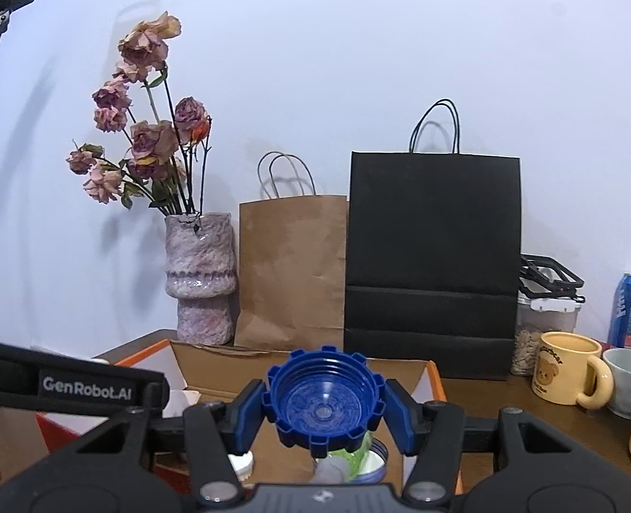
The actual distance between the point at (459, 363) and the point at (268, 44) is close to 69.9 cm.
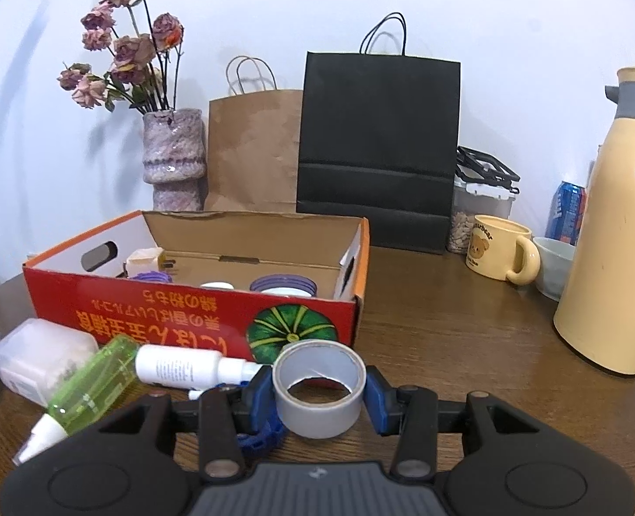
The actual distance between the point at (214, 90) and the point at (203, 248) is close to 40.5 cm.
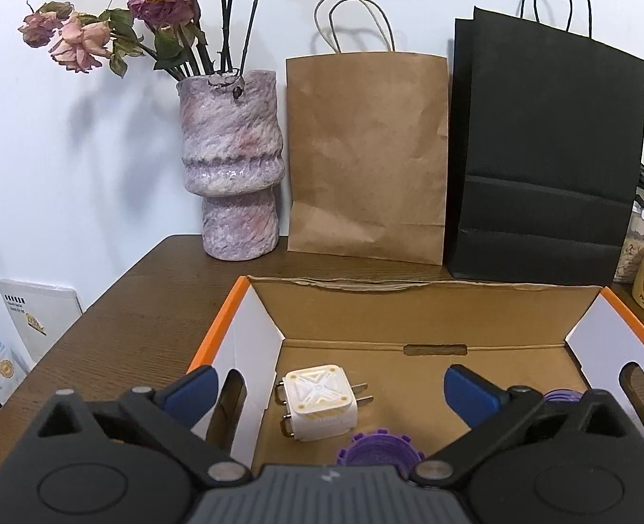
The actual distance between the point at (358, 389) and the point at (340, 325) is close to 6.1 cm.
